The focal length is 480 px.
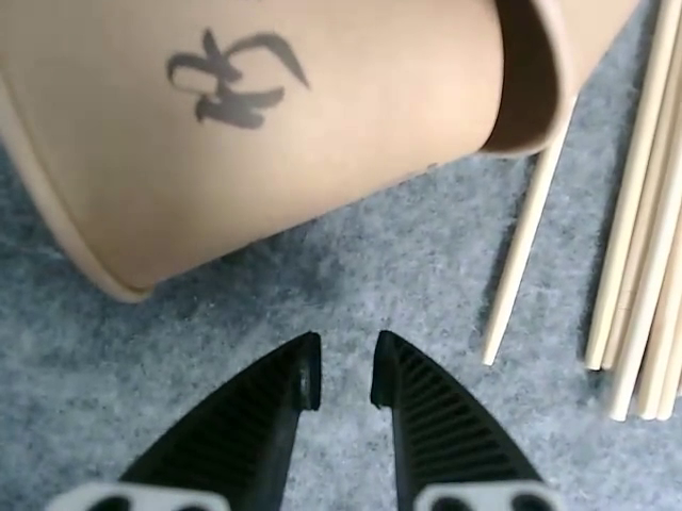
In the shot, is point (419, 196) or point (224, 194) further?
point (419, 196)

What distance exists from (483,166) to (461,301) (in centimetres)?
4.2

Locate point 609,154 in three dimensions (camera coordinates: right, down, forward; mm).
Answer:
(79, -31, 150)

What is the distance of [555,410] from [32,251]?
0.534 ft

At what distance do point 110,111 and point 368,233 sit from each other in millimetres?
83

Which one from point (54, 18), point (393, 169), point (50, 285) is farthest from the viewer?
point (50, 285)

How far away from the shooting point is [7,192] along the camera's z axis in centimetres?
13.7

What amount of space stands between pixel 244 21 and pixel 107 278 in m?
0.05

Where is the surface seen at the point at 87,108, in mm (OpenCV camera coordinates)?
(-41, -23, 74)

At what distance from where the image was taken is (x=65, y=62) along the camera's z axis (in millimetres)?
73

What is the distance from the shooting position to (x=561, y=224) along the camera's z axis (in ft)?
0.49

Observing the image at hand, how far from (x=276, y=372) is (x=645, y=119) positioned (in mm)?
131

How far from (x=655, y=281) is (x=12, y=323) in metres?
0.19

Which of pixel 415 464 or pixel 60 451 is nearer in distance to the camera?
pixel 415 464

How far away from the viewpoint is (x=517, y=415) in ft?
0.49

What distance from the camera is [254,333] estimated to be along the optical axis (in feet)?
0.47

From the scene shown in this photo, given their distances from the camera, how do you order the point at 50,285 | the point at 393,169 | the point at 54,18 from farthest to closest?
the point at 50,285, the point at 393,169, the point at 54,18

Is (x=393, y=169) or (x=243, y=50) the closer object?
(x=243, y=50)

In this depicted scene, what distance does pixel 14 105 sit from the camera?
0.231 feet

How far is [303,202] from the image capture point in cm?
9.8

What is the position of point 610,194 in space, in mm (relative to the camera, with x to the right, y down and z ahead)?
(80, -19, 150)

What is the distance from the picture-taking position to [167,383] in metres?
0.14

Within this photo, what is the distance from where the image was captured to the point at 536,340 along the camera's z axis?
150 mm
